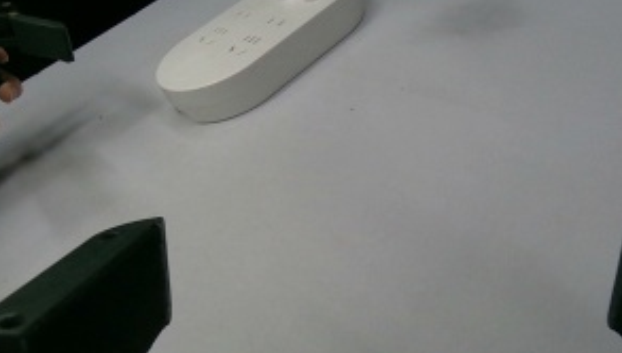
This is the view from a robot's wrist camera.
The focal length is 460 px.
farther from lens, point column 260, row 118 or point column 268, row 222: Point column 260, row 118.
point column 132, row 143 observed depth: 36 centimetres.
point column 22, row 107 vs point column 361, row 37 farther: Point column 22, row 107.
